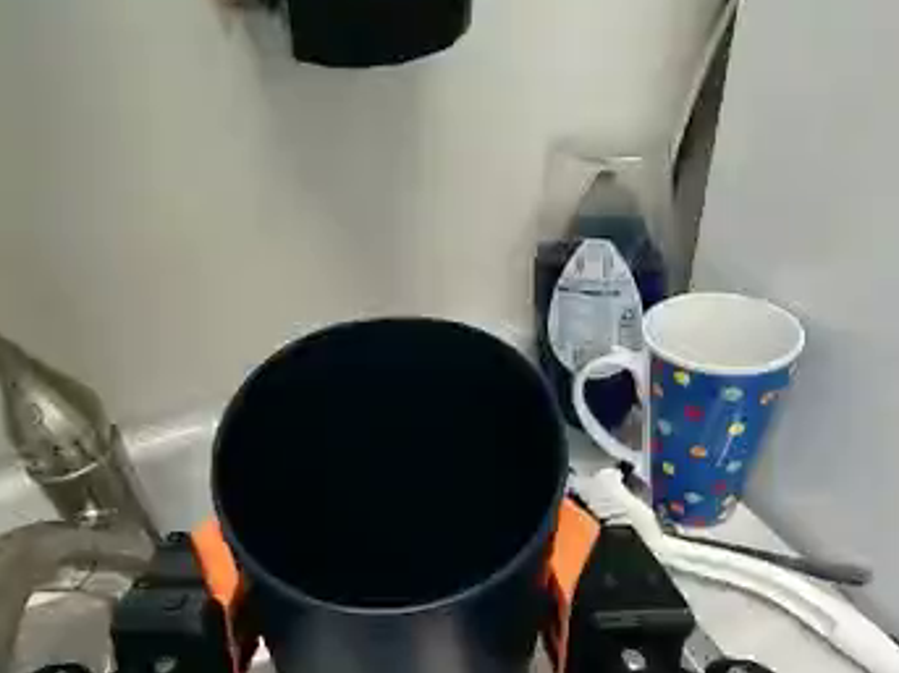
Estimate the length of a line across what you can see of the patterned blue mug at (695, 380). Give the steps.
Real size ≈ 10.6 cm
Edges: (642, 320), (758, 451)
Size in pixels = sqrt((758 - 642)^2 + (451 - 320)^2) = 175 px
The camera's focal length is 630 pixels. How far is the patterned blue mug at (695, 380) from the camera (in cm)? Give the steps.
Distance from the camera = focal length * real size / size in pixels = 630 * 10.6 / 175 = 38.2 cm
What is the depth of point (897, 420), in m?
0.319
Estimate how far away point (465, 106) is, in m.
0.393
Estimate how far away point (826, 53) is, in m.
0.306
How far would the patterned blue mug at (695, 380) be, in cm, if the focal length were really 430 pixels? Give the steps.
Distance from the camera = focal length * real size / size in pixels = 430 * 10.6 / 175 = 26.0 cm
